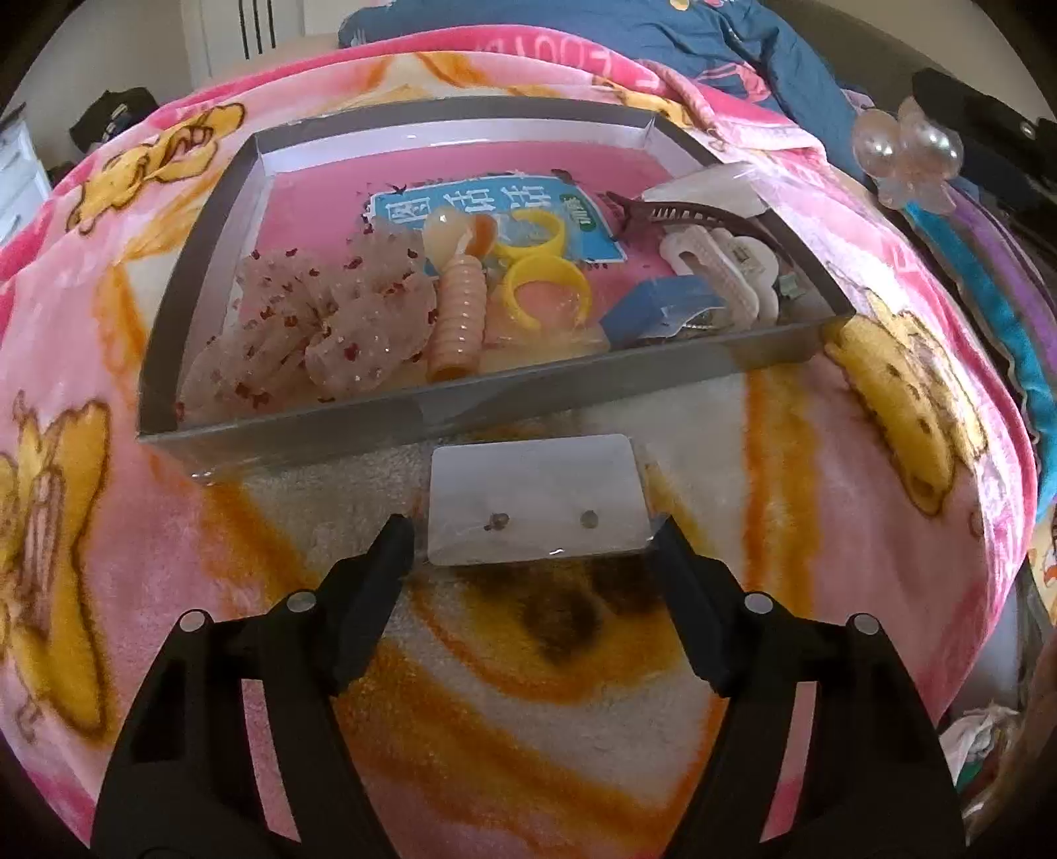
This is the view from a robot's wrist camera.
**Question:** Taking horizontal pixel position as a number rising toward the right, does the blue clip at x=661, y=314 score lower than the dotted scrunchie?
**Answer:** no

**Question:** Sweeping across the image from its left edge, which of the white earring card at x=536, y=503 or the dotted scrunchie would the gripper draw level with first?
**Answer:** the dotted scrunchie

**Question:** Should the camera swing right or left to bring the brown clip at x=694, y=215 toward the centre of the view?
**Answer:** right

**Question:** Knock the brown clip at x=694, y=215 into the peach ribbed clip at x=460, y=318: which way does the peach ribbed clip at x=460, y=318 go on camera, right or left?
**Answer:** left

